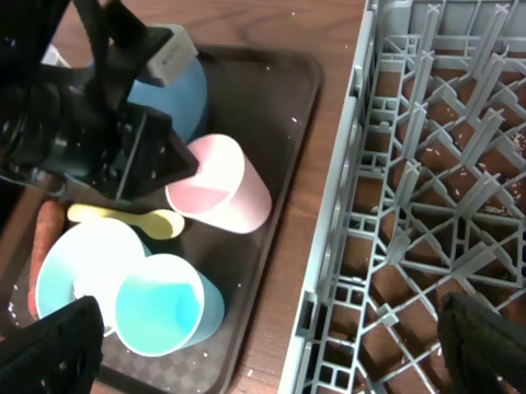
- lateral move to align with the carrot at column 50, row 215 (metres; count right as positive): -0.246
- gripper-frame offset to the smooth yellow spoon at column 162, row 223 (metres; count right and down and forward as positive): (-0.110, 0.117, 0.264)
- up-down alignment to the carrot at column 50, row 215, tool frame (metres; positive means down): 0.118
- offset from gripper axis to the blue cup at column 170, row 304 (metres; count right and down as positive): (-0.090, 0.167)
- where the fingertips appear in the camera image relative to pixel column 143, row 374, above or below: above
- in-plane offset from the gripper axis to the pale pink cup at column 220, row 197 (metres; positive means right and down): (-0.039, 0.063)
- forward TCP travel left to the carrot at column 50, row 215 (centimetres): 28.7
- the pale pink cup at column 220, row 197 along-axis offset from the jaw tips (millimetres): 218
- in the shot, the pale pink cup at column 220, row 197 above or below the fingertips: above
